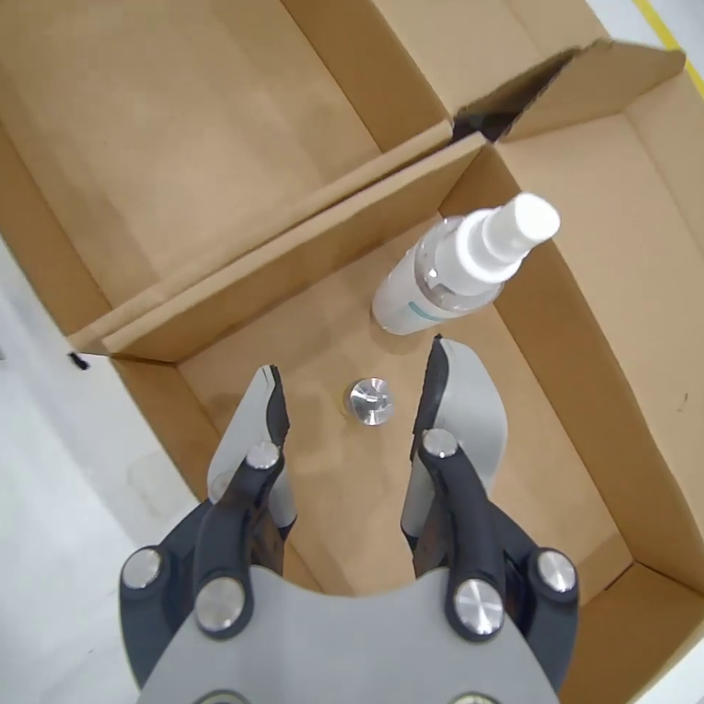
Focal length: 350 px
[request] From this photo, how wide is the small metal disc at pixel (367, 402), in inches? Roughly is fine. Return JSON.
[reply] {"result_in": 1}
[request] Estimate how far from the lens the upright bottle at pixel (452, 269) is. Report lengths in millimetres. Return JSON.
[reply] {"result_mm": 123}
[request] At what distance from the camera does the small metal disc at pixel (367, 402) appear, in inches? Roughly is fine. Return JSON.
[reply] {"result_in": 7}
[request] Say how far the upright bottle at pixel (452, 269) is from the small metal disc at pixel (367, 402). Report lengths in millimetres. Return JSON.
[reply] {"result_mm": 85}
